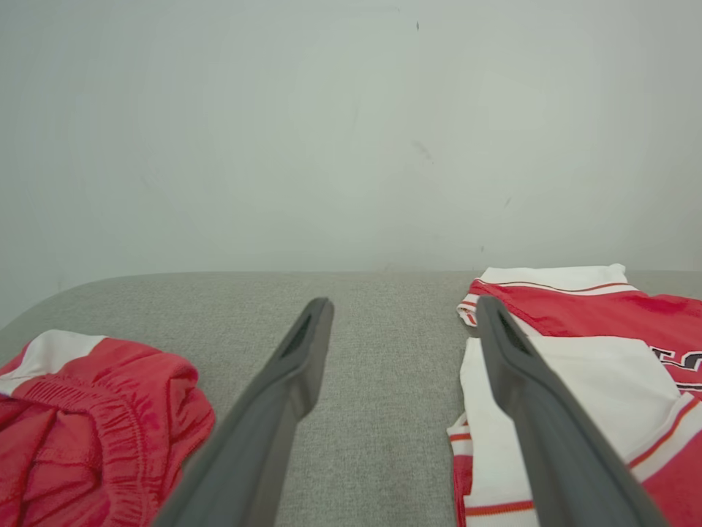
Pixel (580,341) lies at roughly 0.228 m from the camera.
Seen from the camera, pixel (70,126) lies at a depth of 0.545 m.
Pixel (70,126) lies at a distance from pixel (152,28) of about 0.190 m.
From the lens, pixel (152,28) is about 0.483 m away.
